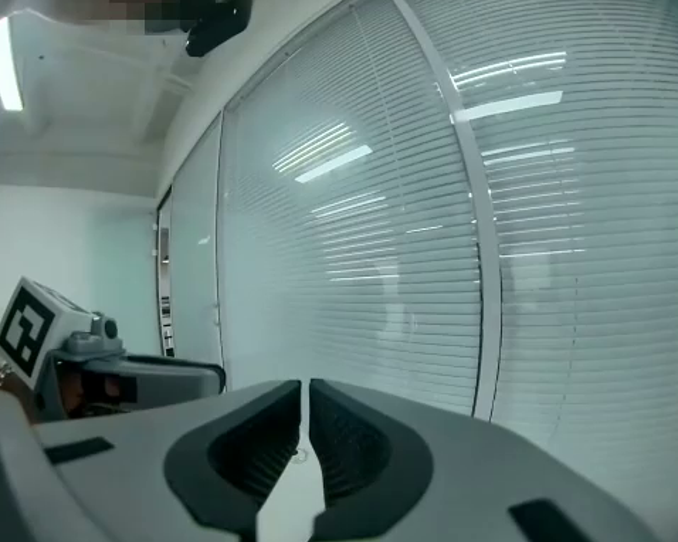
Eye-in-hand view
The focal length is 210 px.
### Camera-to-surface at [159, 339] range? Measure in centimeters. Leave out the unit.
212.0

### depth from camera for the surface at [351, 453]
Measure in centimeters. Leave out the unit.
7.1

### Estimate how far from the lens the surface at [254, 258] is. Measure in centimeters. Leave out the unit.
80.2

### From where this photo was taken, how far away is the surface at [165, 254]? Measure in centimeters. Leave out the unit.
213.3

